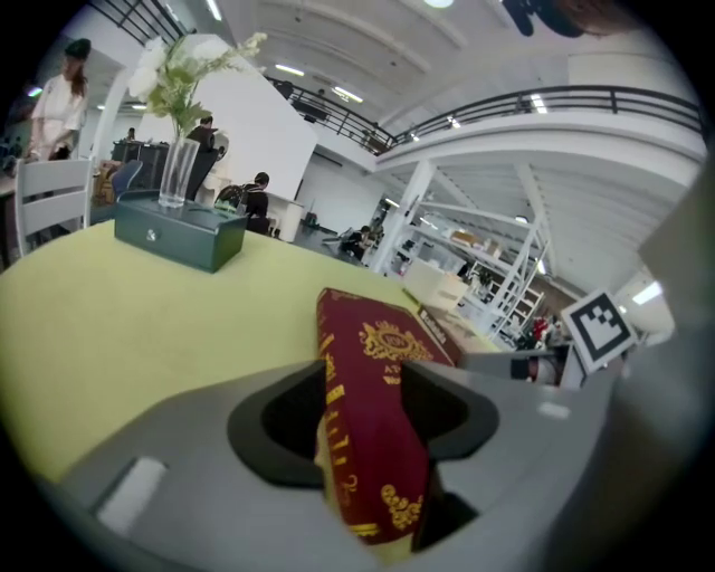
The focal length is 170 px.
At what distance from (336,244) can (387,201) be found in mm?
2682

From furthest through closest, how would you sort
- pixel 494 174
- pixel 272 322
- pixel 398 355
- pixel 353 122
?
pixel 353 122
pixel 494 174
pixel 272 322
pixel 398 355

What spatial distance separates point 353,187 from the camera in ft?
17.75

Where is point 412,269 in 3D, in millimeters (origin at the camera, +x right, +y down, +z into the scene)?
(185, -32, 576)

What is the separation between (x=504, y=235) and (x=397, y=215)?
171.7cm

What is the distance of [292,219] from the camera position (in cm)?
270.6

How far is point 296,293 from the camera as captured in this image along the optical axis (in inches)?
11.81

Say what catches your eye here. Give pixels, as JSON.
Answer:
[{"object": "white ceiling", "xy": [369, 39]}, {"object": "chair", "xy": [53, 199]}, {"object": "railed balcony", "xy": [558, 107]}]

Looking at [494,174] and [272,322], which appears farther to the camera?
[494,174]

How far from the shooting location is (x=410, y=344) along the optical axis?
0.21m

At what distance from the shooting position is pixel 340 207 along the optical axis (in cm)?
562.3

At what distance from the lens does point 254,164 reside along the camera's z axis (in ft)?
7.71

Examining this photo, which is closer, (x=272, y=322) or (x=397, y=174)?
(x=272, y=322)

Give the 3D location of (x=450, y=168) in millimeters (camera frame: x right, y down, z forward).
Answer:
(1766, -2164, 2711)

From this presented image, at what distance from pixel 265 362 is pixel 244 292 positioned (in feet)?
0.43

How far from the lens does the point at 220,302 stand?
0.19m

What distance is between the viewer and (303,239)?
362.0 cm

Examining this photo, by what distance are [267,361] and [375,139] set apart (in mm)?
5789
